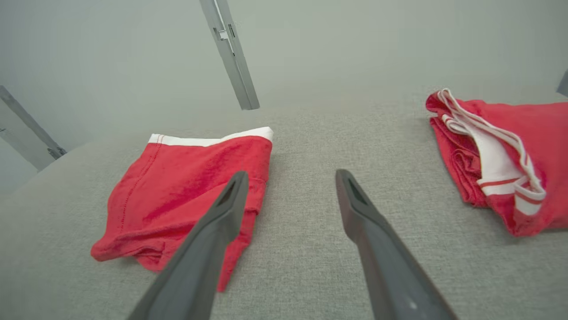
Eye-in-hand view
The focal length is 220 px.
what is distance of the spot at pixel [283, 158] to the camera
The distance between the lens and the spot at pixel [283, 158] is 11.3 in.
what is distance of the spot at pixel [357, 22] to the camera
The distance between the lens and the spot at pixel [357, 22] is 22.8 in.
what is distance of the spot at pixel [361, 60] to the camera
The distance between the lens and the spot at pixel [361, 60] is 25.2 in.
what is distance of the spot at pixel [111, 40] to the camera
The distance between the lens and the spot at pixel [111, 40] is 27.4 in.
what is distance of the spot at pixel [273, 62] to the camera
The distance between the lens and the spot at pixel [273, 62] is 26.7 in.
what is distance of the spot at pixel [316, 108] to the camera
The distance between the lens and the spot at pixel [316, 108] is 15.2 in.
